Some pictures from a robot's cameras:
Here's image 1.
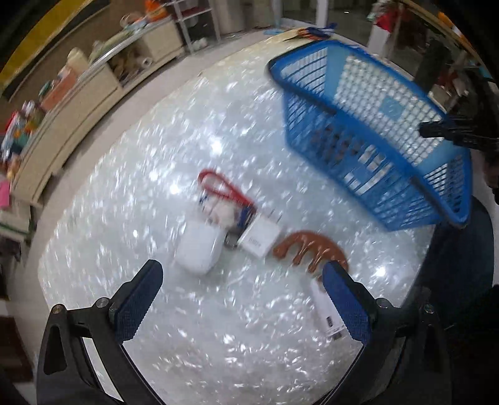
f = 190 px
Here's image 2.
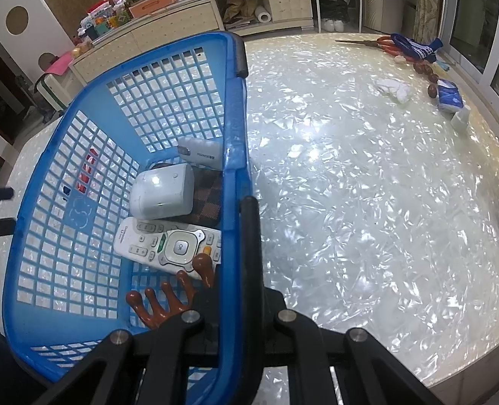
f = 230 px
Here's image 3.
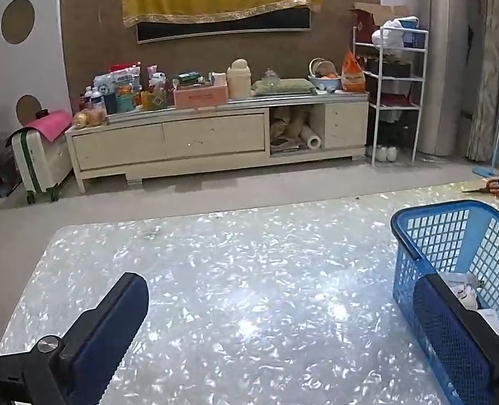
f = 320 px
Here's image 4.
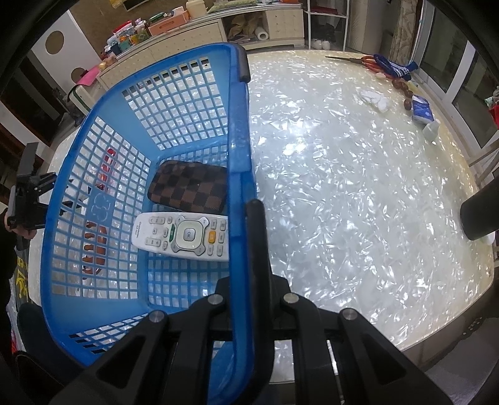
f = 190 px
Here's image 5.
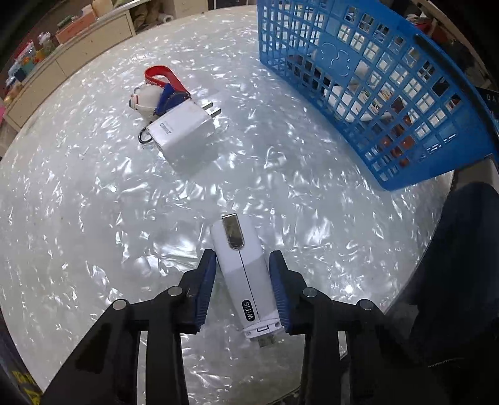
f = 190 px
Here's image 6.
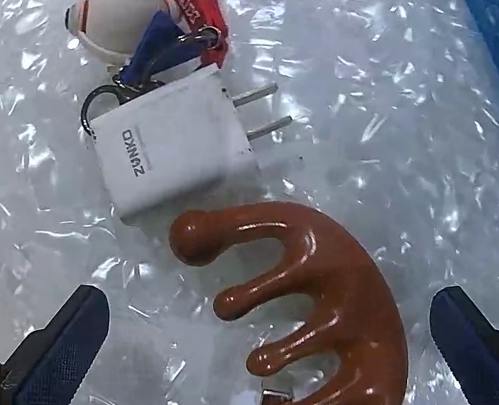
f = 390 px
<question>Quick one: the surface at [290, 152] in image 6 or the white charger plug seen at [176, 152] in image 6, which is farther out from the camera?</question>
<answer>surface at [290, 152] in image 6</answer>
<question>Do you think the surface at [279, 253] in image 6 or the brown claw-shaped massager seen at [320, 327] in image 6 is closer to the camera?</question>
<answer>brown claw-shaped massager seen at [320, 327] in image 6</answer>
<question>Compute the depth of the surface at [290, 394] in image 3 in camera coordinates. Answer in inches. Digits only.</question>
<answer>13.1</answer>
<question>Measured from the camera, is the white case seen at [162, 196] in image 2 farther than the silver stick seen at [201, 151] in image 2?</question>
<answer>No.</answer>
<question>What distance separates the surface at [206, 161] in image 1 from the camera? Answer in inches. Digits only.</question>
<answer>11.6</answer>
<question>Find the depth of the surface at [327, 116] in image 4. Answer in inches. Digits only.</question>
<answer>9.9</answer>
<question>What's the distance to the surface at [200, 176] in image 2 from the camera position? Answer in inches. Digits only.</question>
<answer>9.0</answer>
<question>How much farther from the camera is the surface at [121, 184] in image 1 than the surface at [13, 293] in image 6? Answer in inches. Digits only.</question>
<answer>6.4</answer>
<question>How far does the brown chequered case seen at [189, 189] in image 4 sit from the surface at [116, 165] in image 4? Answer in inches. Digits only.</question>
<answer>4.0</answer>
